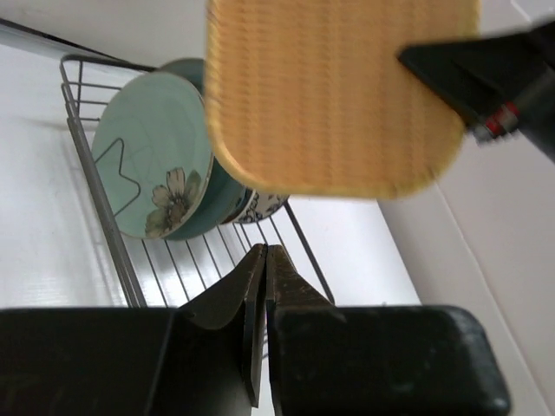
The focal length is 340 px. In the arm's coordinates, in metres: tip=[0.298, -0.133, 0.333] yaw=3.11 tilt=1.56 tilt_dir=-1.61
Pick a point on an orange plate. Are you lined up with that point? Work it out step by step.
Orange plate: at (334, 91)
Where the gripper would land, going straight down: (90, 379)
Error right in the image ≈ 0.047 m
Error up in the image ≈ 0.149 m
Image right, in the arm's axes = (cos(yaw), sin(yaw)) = (cos(3.11), sin(3.11)) = (-1.000, 0.032)
Image up, in the arm's axes = (-sin(yaw), cos(yaw)) = (-0.032, -1.000)
Move = error right × image right + error up × image up = 0.047 × (-1.000, 0.032) + 0.149 × (-0.032, -1.000) = (-0.052, -0.147) m
Target = tip + move = (0.298, -0.133) + (-0.052, -0.147) = (0.246, -0.280) m
Length of the move = √((-0.052)² + (-0.147)²) = 0.156 m
Lined up (within 0.02 m)? 0.156 ≥ 0.02, so no
